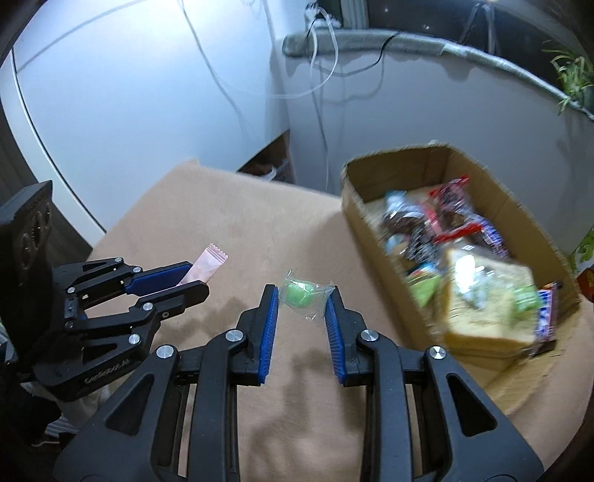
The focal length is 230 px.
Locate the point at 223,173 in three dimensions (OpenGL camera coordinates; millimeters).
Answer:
(-124, 101, -356)

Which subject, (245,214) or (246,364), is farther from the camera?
(245,214)

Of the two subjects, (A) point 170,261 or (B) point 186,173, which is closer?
(A) point 170,261

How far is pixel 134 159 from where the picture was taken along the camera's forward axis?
33.8 centimetres

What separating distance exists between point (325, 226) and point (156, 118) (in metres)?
0.39

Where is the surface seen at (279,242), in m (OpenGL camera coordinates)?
(-0.020, -0.009, -0.248)

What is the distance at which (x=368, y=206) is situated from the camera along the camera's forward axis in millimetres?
257

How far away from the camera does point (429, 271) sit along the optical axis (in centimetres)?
16.9

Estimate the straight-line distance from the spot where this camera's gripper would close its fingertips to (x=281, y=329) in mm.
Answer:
76

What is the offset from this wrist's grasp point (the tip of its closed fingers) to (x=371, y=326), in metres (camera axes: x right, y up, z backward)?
(0.060, -0.042, -0.047)

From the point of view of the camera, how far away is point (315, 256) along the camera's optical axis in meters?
0.23

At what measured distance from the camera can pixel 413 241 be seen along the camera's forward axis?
0.590 feet

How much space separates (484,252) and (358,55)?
526mm

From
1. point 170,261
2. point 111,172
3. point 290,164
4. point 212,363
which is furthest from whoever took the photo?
point 290,164

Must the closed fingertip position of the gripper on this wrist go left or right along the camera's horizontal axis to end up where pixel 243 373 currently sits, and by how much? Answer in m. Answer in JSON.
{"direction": "left", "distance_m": 0.020}

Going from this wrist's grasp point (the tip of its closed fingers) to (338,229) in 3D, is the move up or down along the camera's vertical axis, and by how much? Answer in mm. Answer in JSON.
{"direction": "up", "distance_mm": 42}

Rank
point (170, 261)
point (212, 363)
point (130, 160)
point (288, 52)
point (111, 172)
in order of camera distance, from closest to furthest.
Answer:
point (212, 363) < point (170, 261) < point (111, 172) < point (130, 160) < point (288, 52)

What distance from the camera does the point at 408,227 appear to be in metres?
0.20

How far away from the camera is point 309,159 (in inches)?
30.68

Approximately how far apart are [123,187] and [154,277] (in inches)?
12.31

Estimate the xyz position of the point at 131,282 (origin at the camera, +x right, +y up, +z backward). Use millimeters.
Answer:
(-129, -37, -140)

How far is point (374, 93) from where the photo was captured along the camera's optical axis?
0.48m

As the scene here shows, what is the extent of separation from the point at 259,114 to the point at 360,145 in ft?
1.01

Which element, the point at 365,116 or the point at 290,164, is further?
the point at 290,164

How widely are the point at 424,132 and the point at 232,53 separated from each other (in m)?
0.52

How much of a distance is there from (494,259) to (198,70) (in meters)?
0.58

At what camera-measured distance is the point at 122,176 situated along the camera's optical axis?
32.5 cm
